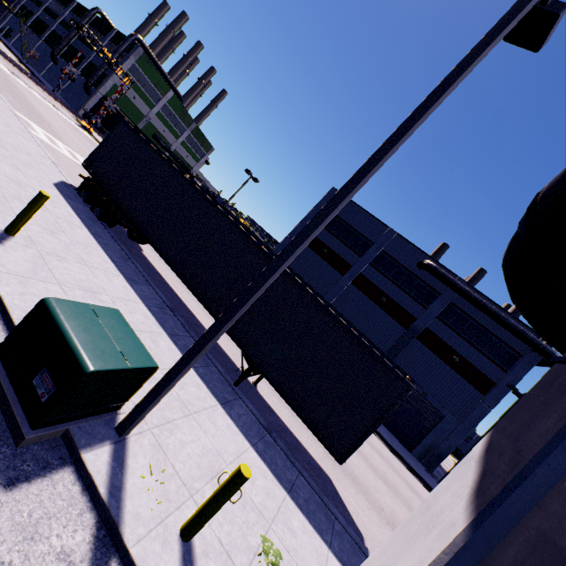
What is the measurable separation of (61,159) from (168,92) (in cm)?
4831

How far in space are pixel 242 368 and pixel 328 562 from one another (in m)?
4.67

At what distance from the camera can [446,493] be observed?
3145mm

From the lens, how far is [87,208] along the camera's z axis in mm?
11555

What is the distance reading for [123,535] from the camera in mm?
3246

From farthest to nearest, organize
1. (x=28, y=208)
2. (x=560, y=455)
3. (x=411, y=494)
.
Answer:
(x=411, y=494) → (x=28, y=208) → (x=560, y=455)

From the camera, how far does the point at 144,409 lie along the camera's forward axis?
13.8 ft

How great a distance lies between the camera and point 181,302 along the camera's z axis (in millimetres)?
12000

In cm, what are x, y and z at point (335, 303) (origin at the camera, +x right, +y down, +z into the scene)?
(545, 215, 2930)

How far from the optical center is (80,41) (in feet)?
167

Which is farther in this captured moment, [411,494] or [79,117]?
[79,117]

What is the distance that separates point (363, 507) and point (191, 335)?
8.05 m

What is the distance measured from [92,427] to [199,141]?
72.0 m

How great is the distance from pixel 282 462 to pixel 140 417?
14.5 ft

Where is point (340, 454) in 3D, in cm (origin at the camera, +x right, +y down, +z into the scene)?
(149, 440, 728)

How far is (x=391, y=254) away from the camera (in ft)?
95.1

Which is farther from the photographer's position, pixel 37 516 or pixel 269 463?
pixel 269 463

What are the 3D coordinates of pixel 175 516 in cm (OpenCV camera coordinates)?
(-148, 322, 389)

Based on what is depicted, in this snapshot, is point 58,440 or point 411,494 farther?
point 411,494

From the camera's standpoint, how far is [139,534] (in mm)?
3377

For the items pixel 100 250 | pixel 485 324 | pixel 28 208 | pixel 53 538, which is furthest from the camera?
pixel 485 324

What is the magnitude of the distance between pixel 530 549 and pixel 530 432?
1019 millimetres

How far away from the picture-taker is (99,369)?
3.52 meters
